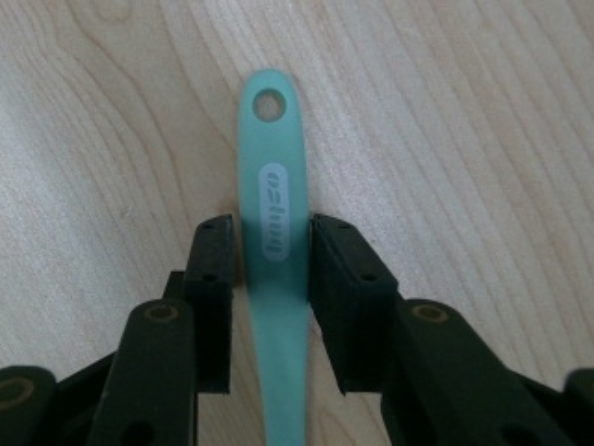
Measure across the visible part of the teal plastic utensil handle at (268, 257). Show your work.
Real size ≈ 1.4 cm
Opposite edges: (245, 259), (309, 256)
Apparent size = √((309 − 245)² + (259 − 256)²) = 64 px
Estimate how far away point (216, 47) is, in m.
0.101
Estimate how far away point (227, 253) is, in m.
0.078
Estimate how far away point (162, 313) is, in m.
0.069
